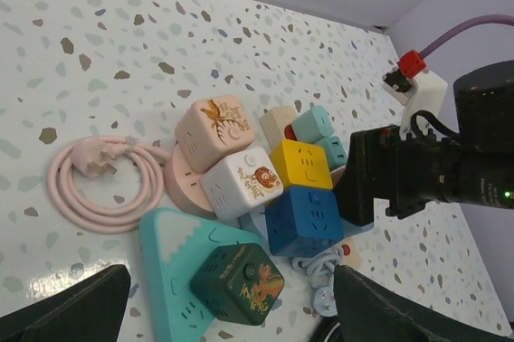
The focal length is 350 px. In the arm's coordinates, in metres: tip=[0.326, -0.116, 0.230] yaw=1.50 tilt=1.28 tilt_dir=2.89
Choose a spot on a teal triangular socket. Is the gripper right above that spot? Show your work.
Teal triangular socket: pixel (166, 264)
Where the gripper would land: (115, 317)
Gap right in the picture ≈ 0.030 m
Gap up in the picture ≈ 0.043 m
Picture right, in the arm's axes = (cos(yaw), sin(yaw)) = (cos(1.50), sin(1.50)) = (0.071, 0.997)
Picture up, in the arm's axes = (-sin(yaw), cos(yaw)) = (-0.997, 0.071)
Move = gap right × picture right + gap up × picture up = 0.030 × (0.071, 0.997) + 0.043 × (-0.997, 0.071) = (-0.041, 0.033) m
New position = tip + move = (0.326, -0.116) + (-0.041, 0.033) = (0.285, -0.083) m
Length of the move = √((-0.041)² + 0.033²) = 0.053 m
Lined up (within 0.02 m)? 0.053 ≥ 0.02, so no
